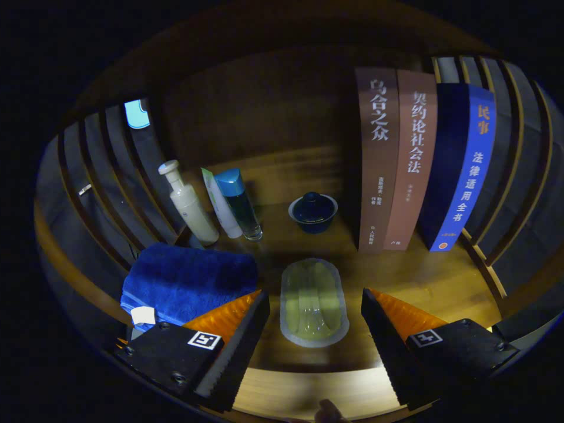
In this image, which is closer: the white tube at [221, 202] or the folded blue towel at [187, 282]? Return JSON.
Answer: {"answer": "folded blue towel"}
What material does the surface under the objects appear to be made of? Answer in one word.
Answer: Wood
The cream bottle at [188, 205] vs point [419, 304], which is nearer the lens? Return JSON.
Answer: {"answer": "point [419, 304]"}
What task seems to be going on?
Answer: Reaching for the oval pack
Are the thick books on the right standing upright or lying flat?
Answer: The books are standing upright.
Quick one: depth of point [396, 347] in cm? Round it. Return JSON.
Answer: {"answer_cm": 6}
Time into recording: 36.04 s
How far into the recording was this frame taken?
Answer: 36.04 seconds
